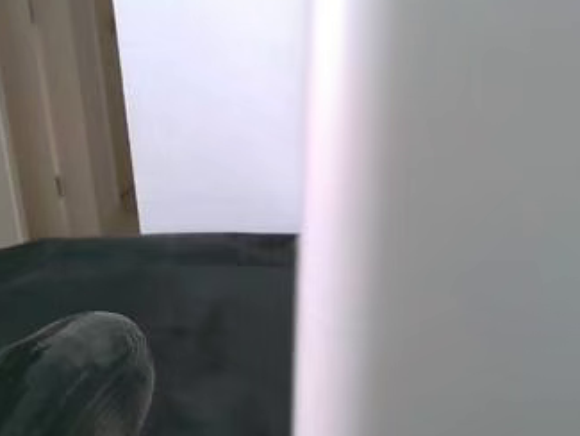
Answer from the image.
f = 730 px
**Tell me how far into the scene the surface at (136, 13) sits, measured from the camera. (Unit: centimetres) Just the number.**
60

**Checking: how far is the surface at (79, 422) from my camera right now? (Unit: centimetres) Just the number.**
7

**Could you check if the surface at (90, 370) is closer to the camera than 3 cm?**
no

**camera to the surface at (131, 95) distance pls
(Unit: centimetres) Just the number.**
61

